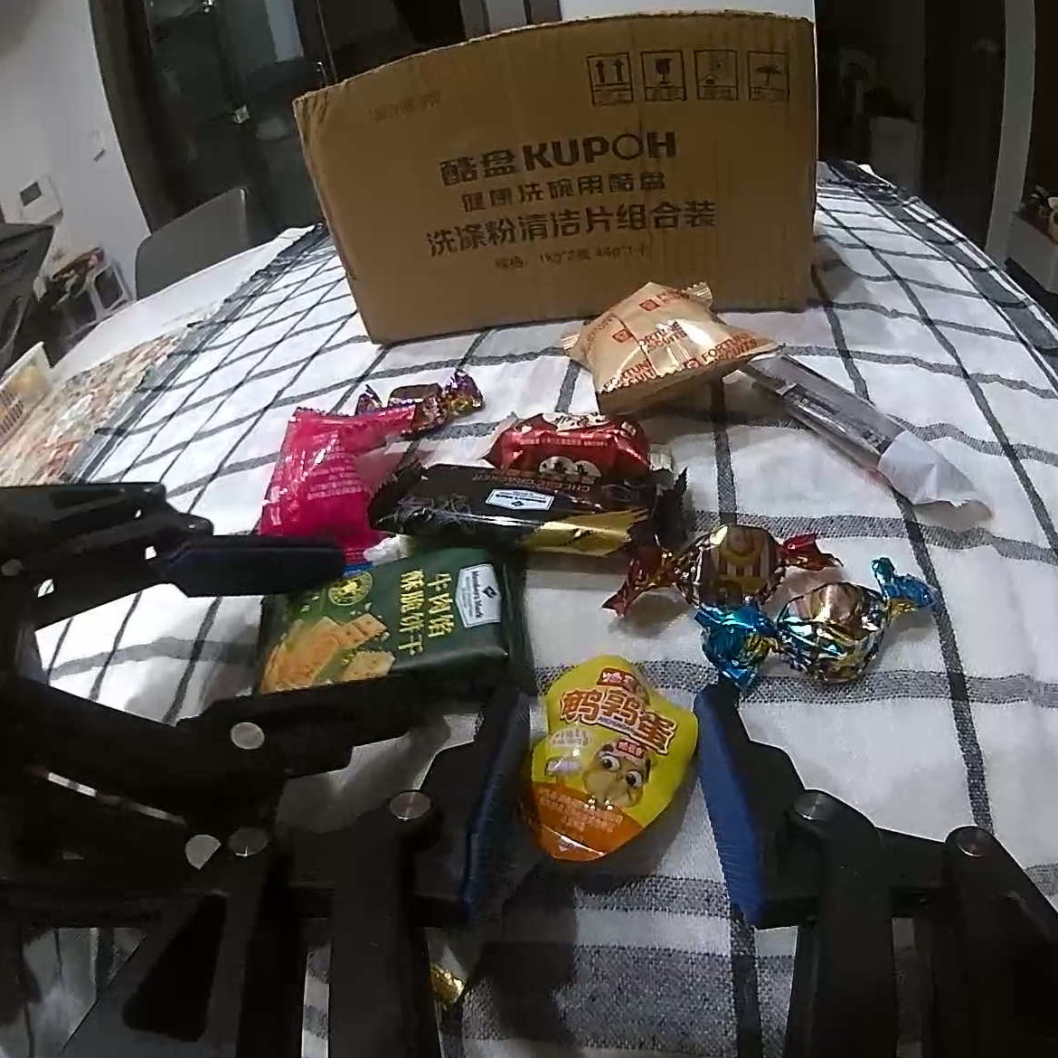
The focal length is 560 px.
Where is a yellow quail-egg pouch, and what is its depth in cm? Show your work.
Location: (612, 760)
Opposite edges: (532, 748), (687, 778)
Apparent size = √((687 − 532)² + (778 − 748)²) = 158 px
True size ≈ 3.3 cm
Depth = focal length × true size / apparent size = 560 × 3.3 / 158 = 11.7 cm
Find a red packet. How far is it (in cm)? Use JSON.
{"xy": [571, 448], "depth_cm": 17.1}
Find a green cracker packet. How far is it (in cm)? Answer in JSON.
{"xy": [395, 625], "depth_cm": 13.7}
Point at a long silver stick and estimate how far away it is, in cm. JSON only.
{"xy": [847, 421], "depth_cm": 17.2}
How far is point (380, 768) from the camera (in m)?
0.13
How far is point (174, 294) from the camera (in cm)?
60.7
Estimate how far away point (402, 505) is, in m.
0.16
